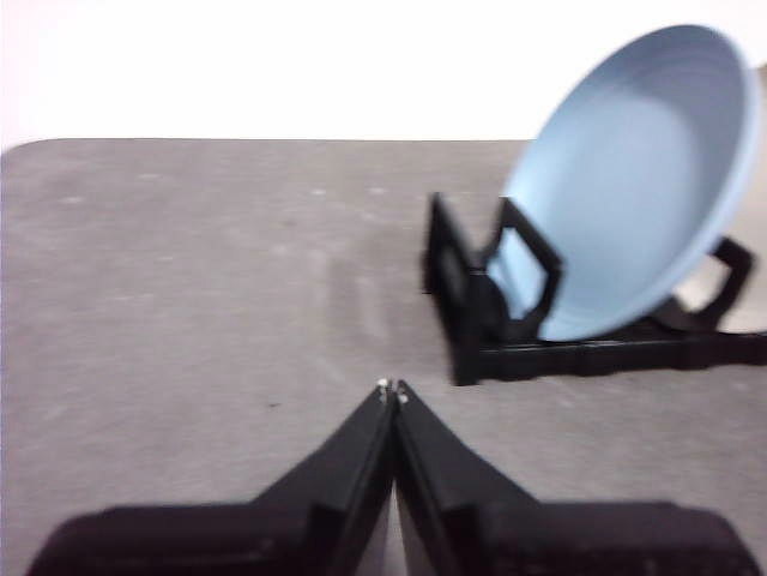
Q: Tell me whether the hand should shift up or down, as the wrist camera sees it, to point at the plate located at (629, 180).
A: Up
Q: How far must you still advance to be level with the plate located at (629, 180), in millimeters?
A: 231 millimetres
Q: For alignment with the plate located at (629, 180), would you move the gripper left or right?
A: Right
